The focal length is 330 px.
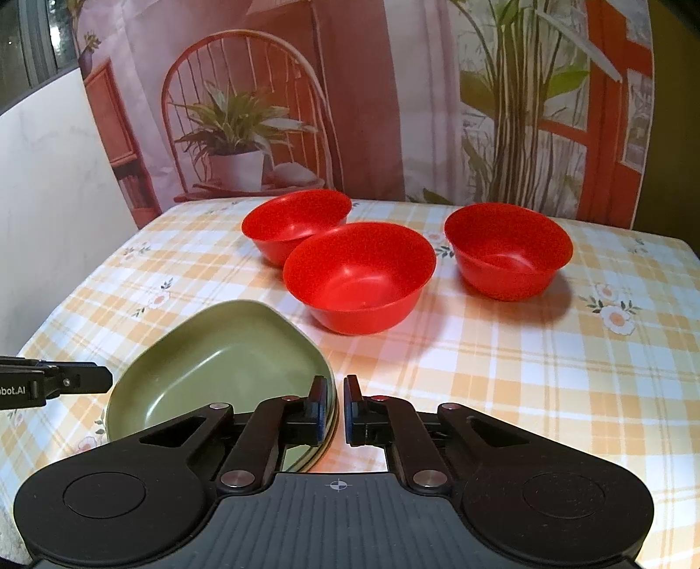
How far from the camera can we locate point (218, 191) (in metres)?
0.680

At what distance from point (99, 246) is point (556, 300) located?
1.291 m

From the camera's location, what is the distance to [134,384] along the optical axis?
191 millimetres

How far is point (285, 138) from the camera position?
535 mm

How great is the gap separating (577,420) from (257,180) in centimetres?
64.7

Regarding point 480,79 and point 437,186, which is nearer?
point 480,79

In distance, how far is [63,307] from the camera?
395 mm

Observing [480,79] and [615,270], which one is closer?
[615,270]

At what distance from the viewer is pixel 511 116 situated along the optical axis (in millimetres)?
356

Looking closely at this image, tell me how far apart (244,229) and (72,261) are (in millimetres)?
1011

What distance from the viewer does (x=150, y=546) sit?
34mm

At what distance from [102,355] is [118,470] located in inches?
12.90

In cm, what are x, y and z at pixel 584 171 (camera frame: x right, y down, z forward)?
(36.3, -19.7, 34.4)

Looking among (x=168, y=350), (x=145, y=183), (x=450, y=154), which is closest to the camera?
(x=168, y=350)

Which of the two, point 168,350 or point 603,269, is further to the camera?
point 603,269

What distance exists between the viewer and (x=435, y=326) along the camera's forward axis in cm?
26.0

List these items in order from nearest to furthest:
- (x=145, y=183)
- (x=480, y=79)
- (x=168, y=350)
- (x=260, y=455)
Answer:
(x=260, y=455), (x=168, y=350), (x=480, y=79), (x=145, y=183)

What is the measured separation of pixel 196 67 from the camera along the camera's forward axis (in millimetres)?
471

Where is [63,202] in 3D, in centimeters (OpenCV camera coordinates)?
(-92.5, -35.1, 77.8)

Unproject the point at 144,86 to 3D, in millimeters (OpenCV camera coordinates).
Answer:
(-448, -513, 537)

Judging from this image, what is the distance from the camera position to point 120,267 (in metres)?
0.443

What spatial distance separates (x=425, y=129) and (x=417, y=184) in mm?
98

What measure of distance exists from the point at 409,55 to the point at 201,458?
0.507 metres
